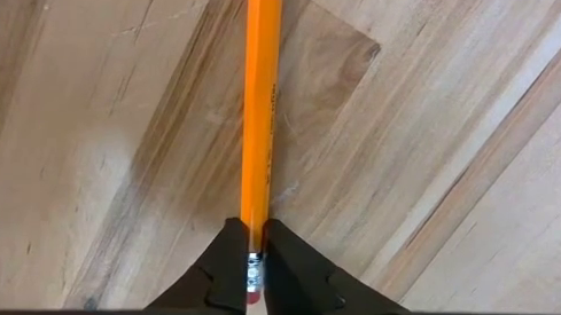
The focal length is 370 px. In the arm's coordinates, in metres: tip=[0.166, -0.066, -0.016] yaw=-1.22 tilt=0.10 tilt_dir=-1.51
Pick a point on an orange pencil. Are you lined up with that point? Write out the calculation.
Orange pencil: pixel (258, 120)
Going straight down, the gripper lands at: (257, 229)
Gap right in the image: about -0.002 m
Gap up in the image: about 0.036 m
Image right, in the arm's axes = (cos(yaw), sin(yaw)) = (cos(-1.22), sin(-1.22)) = (0.344, -0.939)
Image up, in the arm's axes = (-sin(yaw), cos(yaw)) = (0.939, 0.344)
Move = gap right * image right + gap up * image up = -0.002 * (0.344, -0.939) + 0.036 * (0.939, 0.344) = (0.033, 0.014) m
Goal = tip + move = (0.166, -0.066) + (0.033, 0.014) = (0.199, -0.052) m
Length of the move = sqrt(0.033^2 + 0.014^2) = 0.036 m
Lined up (within 0.02 m)? 0.036 >= 0.02, so no
